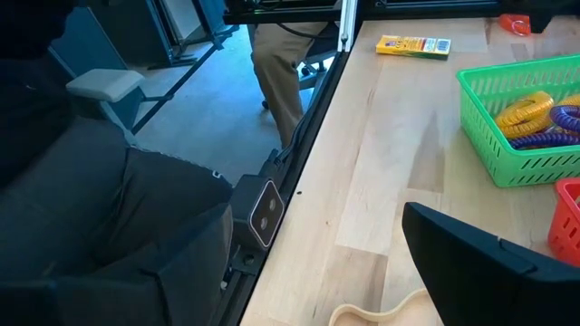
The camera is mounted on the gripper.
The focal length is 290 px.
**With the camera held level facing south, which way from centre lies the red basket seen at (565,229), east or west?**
west

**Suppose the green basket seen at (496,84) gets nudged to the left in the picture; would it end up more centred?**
yes

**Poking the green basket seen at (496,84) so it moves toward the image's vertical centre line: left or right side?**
right

